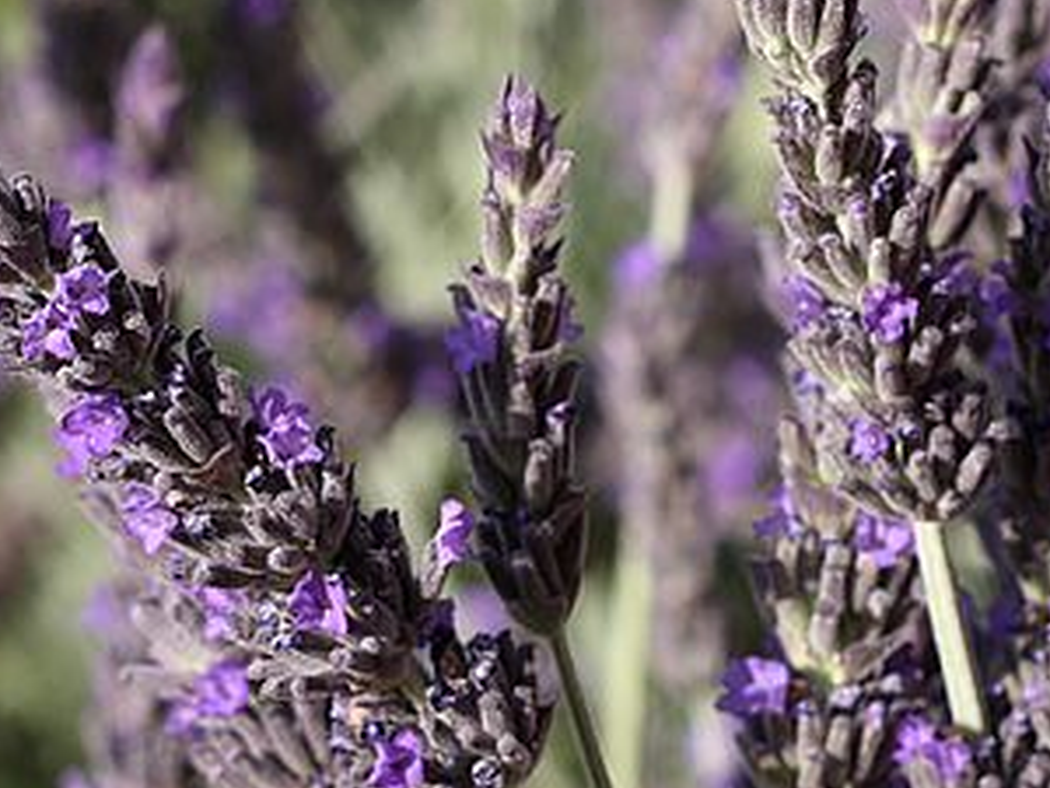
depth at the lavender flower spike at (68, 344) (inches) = 9.7
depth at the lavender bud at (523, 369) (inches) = 10.6
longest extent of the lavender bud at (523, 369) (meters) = 0.032
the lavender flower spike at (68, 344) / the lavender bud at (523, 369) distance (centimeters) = 3.1
